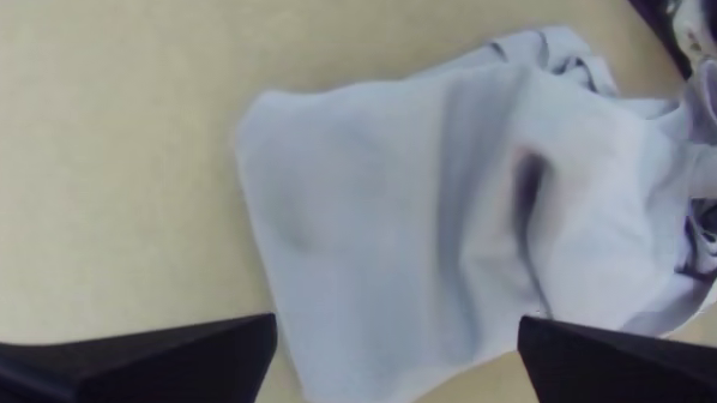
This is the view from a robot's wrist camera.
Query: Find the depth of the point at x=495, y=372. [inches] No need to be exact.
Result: around 9 in
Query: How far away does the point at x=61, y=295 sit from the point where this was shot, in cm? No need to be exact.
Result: around 17 cm
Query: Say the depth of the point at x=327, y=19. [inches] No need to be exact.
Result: around 9 in
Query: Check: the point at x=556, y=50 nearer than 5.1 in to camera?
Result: no
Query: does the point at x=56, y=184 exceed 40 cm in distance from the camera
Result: no
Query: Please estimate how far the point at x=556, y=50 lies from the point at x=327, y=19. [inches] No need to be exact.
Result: around 6 in
